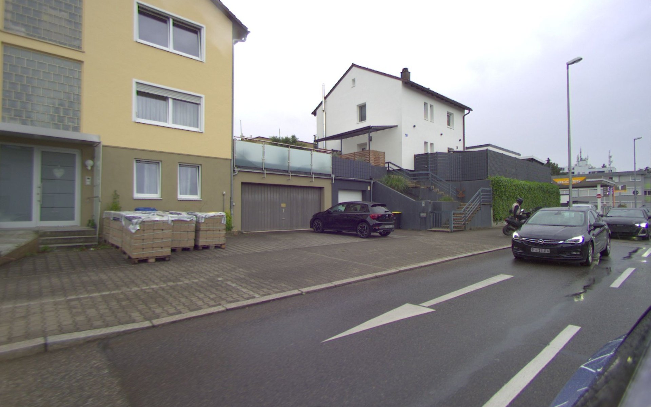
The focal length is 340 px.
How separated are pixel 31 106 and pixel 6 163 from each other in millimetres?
3002

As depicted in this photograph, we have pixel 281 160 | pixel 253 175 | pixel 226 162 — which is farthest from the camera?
pixel 281 160

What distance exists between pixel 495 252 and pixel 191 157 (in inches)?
443

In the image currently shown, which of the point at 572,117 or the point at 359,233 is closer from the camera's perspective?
the point at 359,233

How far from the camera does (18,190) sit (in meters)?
9.91

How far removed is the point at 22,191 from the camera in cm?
994

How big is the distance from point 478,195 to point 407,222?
579cm

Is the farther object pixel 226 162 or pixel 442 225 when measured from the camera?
pixel 442 225

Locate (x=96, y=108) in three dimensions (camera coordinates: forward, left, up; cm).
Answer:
(1112, 743, 292)

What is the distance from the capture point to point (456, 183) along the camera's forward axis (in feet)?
68.6

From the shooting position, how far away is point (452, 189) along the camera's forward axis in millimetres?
21789

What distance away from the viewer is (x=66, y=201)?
35.0ft

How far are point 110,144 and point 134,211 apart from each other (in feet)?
11.1

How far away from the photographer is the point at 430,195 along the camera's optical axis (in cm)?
2026

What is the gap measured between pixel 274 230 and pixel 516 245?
9.81m

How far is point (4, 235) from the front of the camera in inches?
314

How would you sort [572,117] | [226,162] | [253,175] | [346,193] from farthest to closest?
[572,117] → [346,193] → [253,175] → [226,162]

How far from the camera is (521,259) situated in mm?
8978

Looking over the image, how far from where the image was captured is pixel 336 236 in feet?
44.0

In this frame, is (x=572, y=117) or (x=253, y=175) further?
(x=572, y=117)

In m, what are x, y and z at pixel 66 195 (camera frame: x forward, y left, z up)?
(10.67, 8.06, 0.13)

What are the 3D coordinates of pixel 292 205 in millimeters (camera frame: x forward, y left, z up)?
(16882, 1461, -257)

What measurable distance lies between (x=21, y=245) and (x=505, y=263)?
11.4 meters
